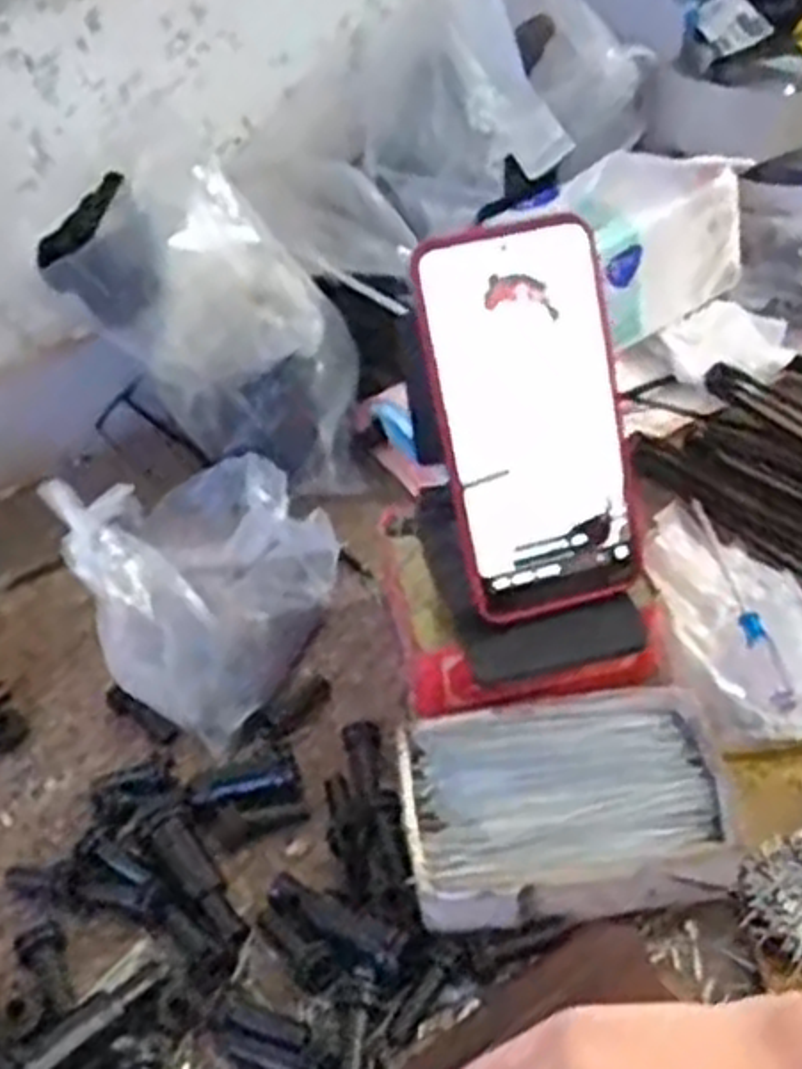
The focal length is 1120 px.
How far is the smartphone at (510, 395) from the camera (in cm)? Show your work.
Edge pixels: (499, 223), (563, 610)
True span across the line of sight ~ 16.5 cm
Apparent span = sqrt((563 - 499)**2 + (610 - 223)**2) = 392 px
Depth = focal length * true span / apparent span = 1120 * 16.5 / 392 = 47.1 cm
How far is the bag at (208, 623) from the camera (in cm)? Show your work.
Edge pixels: (60, 550), (341, 550)
True span across the line of sight ~ 13.8 cm
Apparent span = 341 - 60 = 281 px
Depth = focal length * true span / apparent span = 1120 * 13.8 / 281 = 55.0 cm
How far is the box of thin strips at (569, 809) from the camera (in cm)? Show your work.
Edge pixels: (404, 834), (728, 785)
True span across the line of sight ~ 13.5 cm
Apparent span = sqrt((728 - 404)**2 + (834 - 785)**2) = 328 px
Depth = focal length * true span / apparent span = 1120 * 13.5 / 328 = 46.1 cm
